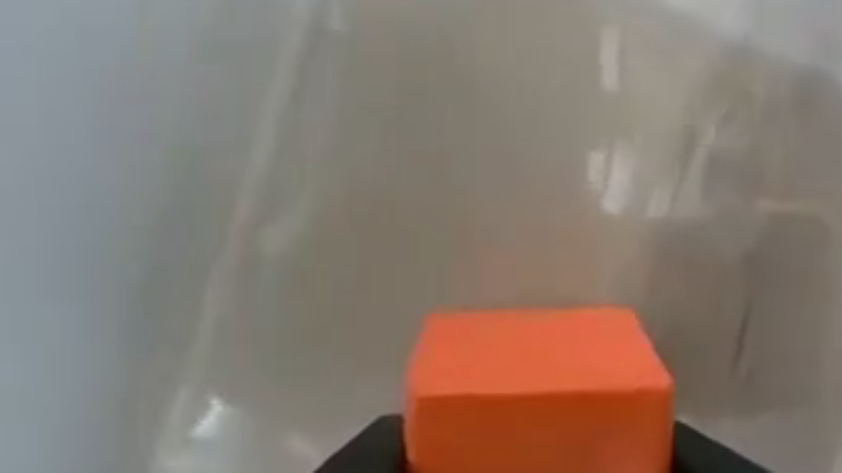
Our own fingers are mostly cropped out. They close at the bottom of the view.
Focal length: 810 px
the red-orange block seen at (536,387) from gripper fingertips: 0.027 meters.
